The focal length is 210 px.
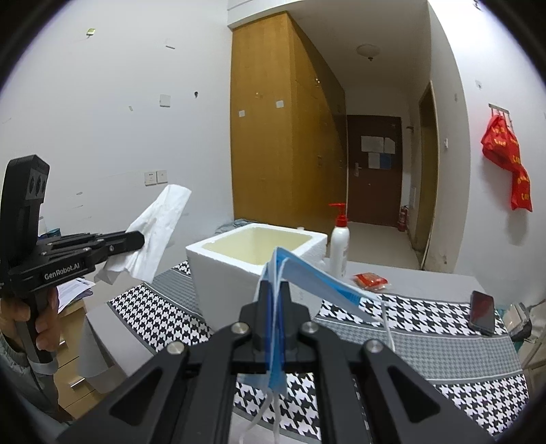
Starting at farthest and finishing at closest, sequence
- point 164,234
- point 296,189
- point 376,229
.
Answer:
point 376,229 → point 296,189 → point 164,234

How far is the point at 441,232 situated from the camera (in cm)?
139.8

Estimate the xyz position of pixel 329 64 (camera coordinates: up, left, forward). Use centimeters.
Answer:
(238.8, -79.6, 218.1)

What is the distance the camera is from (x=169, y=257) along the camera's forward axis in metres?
1.328

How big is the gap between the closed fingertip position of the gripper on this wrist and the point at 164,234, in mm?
134

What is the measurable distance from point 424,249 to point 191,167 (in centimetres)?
283.6

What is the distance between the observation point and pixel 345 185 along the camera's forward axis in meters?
3.607

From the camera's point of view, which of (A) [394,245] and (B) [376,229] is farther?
(B) [376,229]

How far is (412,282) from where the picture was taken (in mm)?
460

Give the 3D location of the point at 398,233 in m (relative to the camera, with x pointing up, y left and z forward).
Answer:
(-0.015, -2.141, 3.135)

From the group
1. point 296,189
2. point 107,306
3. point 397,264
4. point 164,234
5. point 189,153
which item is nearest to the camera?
point 164,234

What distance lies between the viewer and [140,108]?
915mm

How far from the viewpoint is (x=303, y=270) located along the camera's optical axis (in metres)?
0.146

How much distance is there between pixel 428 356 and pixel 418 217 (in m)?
2.727

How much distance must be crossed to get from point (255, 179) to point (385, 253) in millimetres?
1915

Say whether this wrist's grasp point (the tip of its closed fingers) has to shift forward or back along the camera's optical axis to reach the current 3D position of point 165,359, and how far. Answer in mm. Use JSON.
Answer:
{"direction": "back", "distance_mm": 72}

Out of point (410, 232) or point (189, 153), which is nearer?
point (189, 153)

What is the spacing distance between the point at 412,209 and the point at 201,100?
3.214m

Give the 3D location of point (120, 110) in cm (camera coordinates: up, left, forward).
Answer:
(70.3, 88.2, 80.5)

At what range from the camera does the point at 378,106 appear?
2970 millimetres

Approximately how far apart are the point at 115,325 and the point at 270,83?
1780 millimetres

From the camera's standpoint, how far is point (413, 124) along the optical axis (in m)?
2.450

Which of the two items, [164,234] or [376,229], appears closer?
[164,234]

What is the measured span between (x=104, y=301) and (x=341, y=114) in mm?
3768

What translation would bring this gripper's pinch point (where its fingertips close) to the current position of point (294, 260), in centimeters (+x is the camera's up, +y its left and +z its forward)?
(1.8, -1.3, 1.2)

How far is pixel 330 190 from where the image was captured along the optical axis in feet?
8.755

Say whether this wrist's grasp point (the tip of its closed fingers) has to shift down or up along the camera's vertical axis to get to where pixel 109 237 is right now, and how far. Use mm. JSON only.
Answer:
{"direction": "up", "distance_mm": 32}
